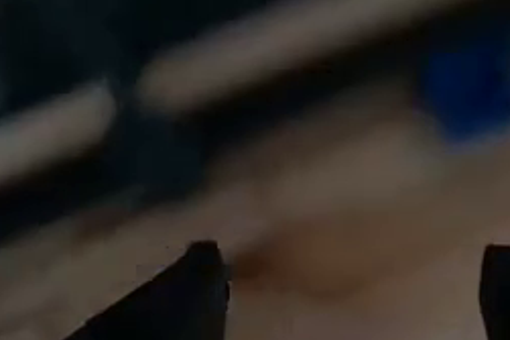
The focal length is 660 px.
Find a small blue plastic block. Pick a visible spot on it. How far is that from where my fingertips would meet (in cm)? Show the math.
Where the fingertips would meet: pixel (364, 280), depth ≈ 11.0 cm
Small blue plastic block: pixel (476, 70), depth ≈ 23.5 cm
Ahead = object depth - fingertip depth = 23.5 - 11.0 = 12.5 cm
Right of the fingertips ≈ 5.2 cm
Down from the fingertips ≈ -5.3 cm
Distance = √(ahead² + right² + down²) = √(12.5² + 5.2² + (-5.3)²) = 14.5 cm
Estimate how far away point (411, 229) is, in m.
0.250
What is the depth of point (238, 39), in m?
0.248
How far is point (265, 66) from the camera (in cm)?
23.9
